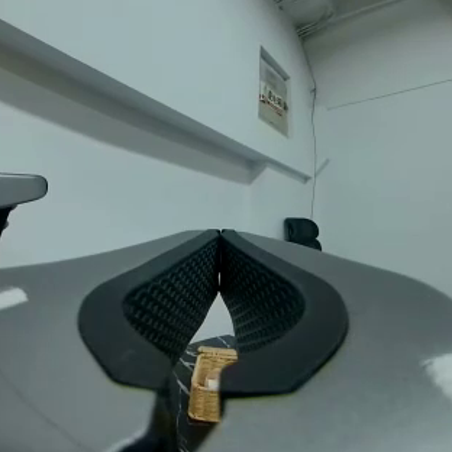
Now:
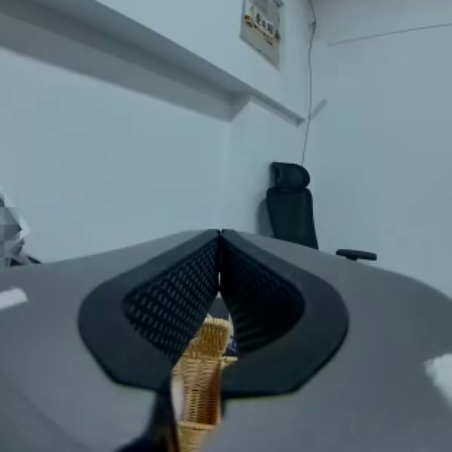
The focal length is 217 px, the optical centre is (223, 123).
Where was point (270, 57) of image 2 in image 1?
[280, 127]
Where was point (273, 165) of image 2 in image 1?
[286, 221]
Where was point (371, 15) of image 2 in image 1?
[365, 80]
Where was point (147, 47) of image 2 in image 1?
[189, 130]
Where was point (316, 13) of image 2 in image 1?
[316, 80]
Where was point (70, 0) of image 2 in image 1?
[137, 98]
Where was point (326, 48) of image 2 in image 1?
[327, 112]
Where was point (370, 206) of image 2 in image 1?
[374, 251]
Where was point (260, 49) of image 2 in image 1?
[272, 122]
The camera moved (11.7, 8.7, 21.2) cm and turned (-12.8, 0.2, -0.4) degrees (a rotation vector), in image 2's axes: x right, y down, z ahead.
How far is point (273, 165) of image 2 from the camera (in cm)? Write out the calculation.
Match in image 1: (286, 221)
Lens distortion: too large to triangulate
Depth ≈ 119.4 cm
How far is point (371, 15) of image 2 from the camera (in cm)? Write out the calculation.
Match in image 1: (365, 80)
Lens distortion: too large to triangulate
Depth ≈ 136.2 cm
